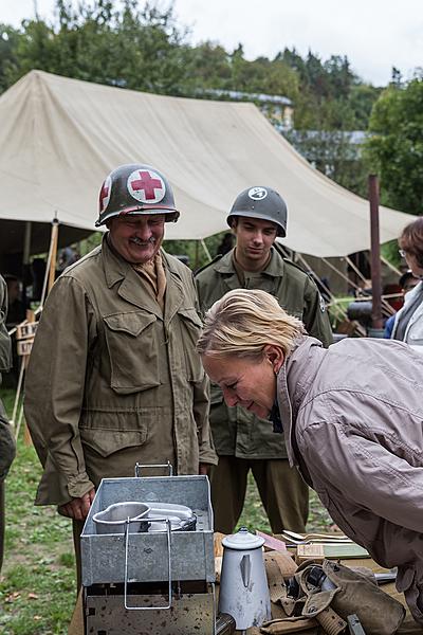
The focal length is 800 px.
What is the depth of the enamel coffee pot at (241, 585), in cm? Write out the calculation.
Endpoints: (241, 529), (245, 630)
Actual size ≈ 24.1 cm
Size in pixels = sqrt((245 - 241)^2 + (630 - 529)^2) = 101 px
Depth = focal length * actual size / size in pixels = 800 * 24.1 / 101 = 190.9 cm
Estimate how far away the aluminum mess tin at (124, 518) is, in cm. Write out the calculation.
Endpoints: (92, 519), (147, 516)
Actual size ≈ 12.8 cm
Size in pixels = sqrt((147 - 92)^2 + (519 - 516)^2) = 55 px
Depth = focal length * actual size / size in pixels = 800 * 12.8 / 55 = 186.2 cm
